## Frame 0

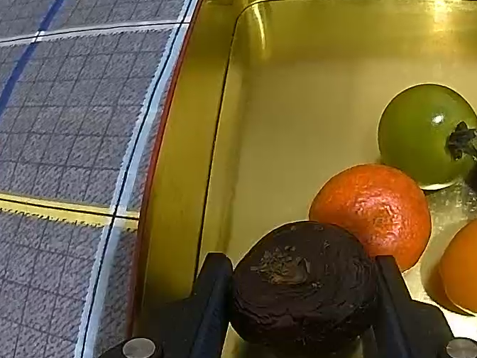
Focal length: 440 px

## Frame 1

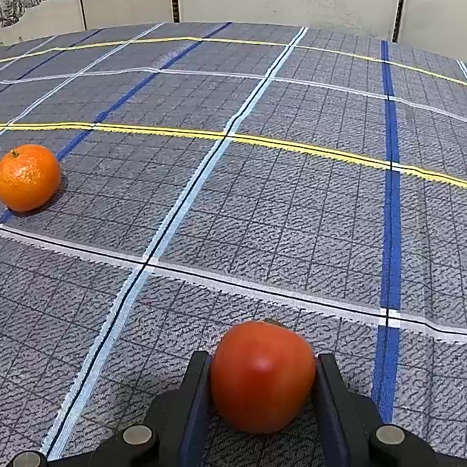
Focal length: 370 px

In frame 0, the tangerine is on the right.
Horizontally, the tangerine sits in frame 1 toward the left.
